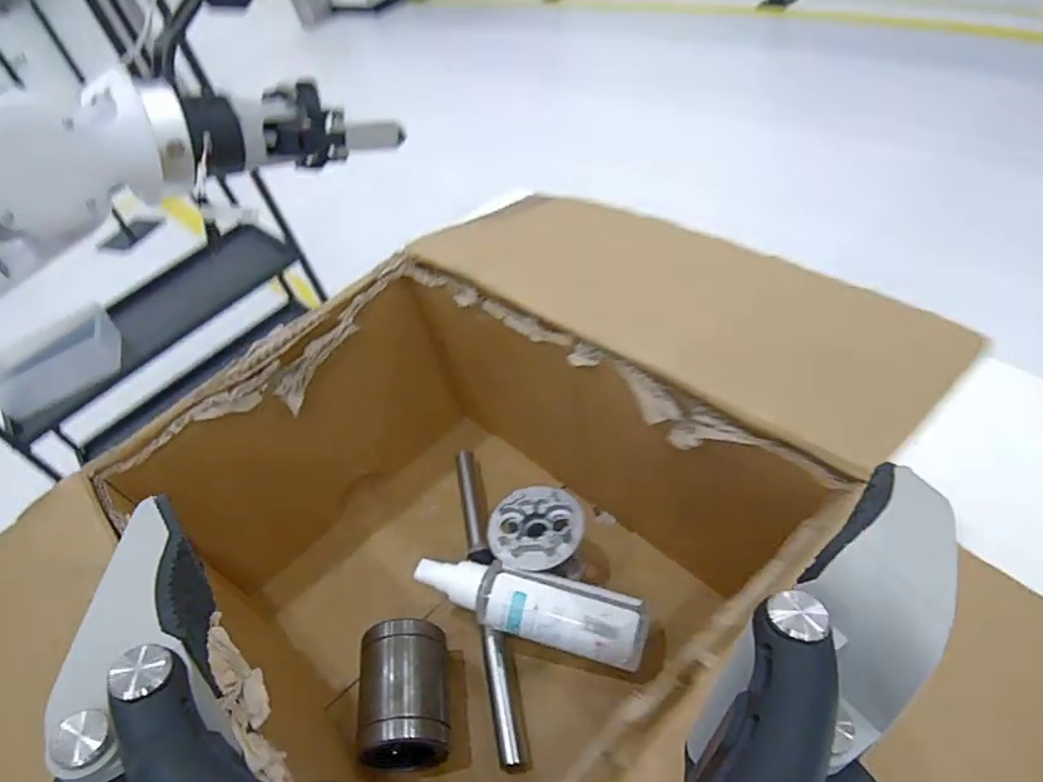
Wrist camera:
> If this photo were flipped left to right, which half would the part of the black rack at [164, 300] appear in, right or left?
1. left
2. right
2. right
> If a crop mistakenly cut the part of the open cardboard box at [756, 336] out of the photo, which half was kept, left or right?
1. right
2. left
2. left
> From which side should air be blown at the open cardboard box at [756, 336] to move it away from the photo's middle, left or right?
1. right
2. left
2. left
